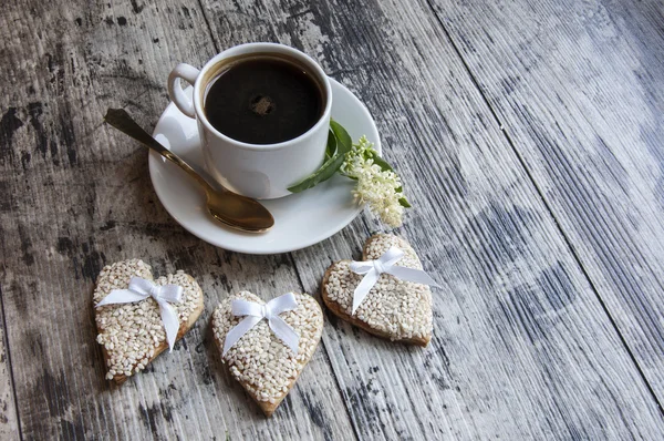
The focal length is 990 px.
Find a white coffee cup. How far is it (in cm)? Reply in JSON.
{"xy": [247, 156], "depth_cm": 56.4}
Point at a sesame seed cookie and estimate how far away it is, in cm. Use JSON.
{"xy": [268, 349], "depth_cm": 57.8}
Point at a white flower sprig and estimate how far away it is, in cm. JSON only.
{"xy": [362, 172], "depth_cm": 59.8}
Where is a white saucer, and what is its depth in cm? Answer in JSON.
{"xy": [287, 212], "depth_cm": 60.7}
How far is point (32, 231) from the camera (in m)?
0.618
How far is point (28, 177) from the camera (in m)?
0.634
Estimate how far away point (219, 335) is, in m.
0.585
